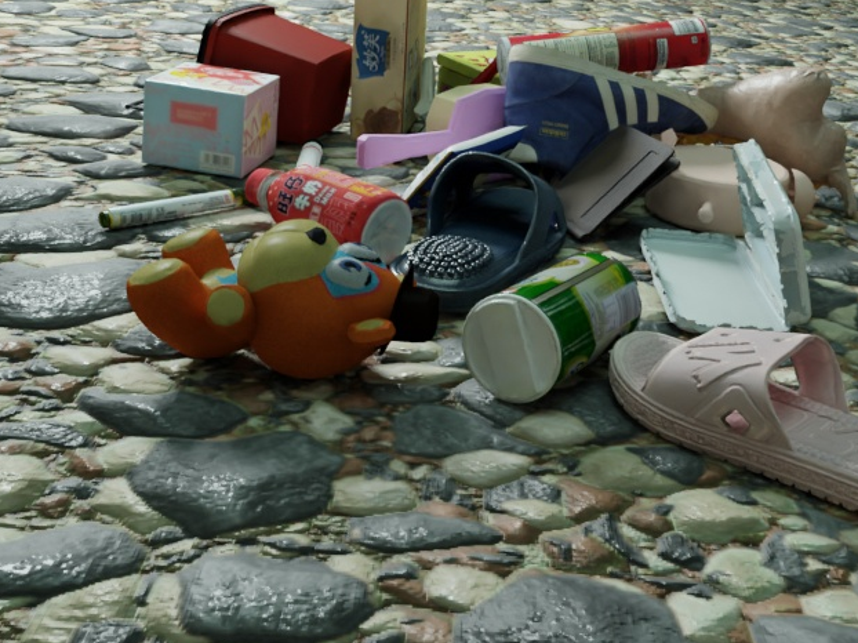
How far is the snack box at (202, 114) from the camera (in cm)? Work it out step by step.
Edge pixels: (143, 121), (277, 121)
Physical size across the line of sight ~ 12.1 cm
Apparent size = 277 - 143 = 134 px
Focal length ~ 1270 px
Depth = focal length * physical size / apparent size = 1270 * 12.1 / 134 = 114.7 cm
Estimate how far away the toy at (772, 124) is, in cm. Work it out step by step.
Edge pixels: (704, 134), (845, 134)
Physical size across the line of sight ~ 14.5 cm
Apparent size = 845 - 704 = 141 px
Depth = focal length * physical size / apparent size = 1270 * 14.5 / 141 = 130.6 cm
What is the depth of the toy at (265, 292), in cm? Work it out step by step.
Edge pixels: (127, 298), (438, 298)
Physical size across the line of sight ~ 18.7 cm
Apparent size = 438 - 127 = 311 px
Depth = focal length * physical size / apparent size = 1270 * 18.7 / 311 = 76.4 cm
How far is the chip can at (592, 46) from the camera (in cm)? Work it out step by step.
Edge pixels: (481, 73), (711, 49)
Physical size across the line of sight ~ 23.5 cm
Apparent size = sqrt((711 - 481)**2 + (73 - 49)**2) = 231 px
Depth = focal length * physical size / apparent size = 1270 * 23.5 / 231 = 129.2 cm
